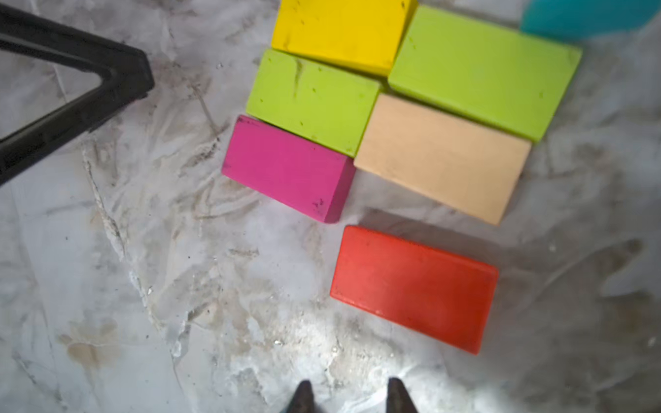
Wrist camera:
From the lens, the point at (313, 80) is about 0.143m away.
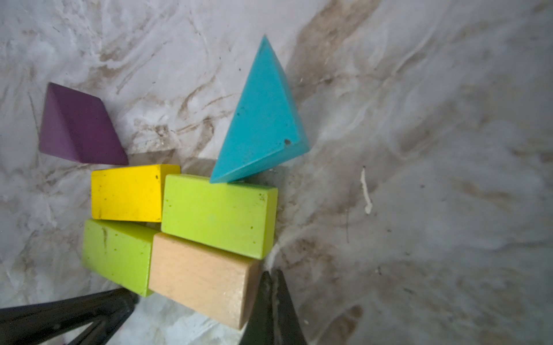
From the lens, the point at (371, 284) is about 0.084m away.
